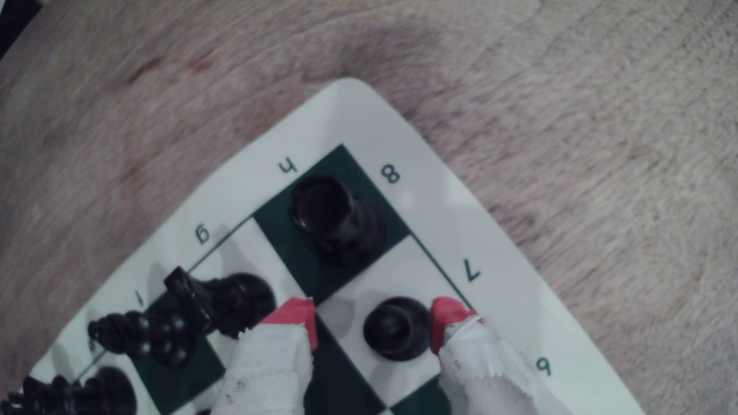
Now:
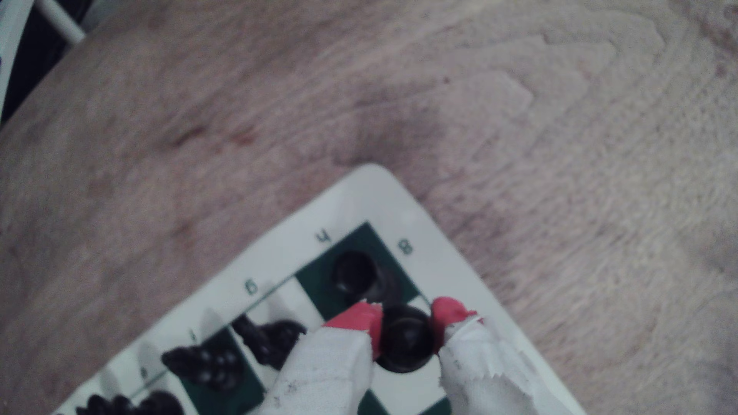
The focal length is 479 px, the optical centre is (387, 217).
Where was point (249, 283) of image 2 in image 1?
[200, 229]
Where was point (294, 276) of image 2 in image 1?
[252, 216]
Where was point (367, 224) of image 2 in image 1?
[342, 148]
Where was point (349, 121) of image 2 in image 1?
[321, 33]
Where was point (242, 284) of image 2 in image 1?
[192, 231]
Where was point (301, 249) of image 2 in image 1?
[261, 183]
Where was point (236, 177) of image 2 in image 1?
[191, 106]
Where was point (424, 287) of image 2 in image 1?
[415, 225]
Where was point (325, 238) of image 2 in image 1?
[290, 168]
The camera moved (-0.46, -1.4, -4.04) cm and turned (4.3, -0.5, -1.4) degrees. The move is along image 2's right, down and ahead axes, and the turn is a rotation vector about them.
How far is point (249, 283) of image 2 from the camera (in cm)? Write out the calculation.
Match in image 1: (200, 229)
Lens distortion: too large to triangulate
Depth by eye ≈ 19.4 cm
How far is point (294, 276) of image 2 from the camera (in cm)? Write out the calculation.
Match in image 1: (252, 216)
Lens distortion: small
Corrected for the turn = (252, 216) rotated by (-4.3, 0.5, 1.4) degrees = (256, 249)
Shift in x = 256 − 294 = -38 px
Pixels from centre = 256 − 387 = -131 px
Depth = (focal length × move right − pixels from centre × move ahead) / shift = (479 × (-0.46) − (-131) × (-4.04)) / (-38) = (-220.34 − 529.24) / (-38) = -749.58 / (-38) = 19.7 cm
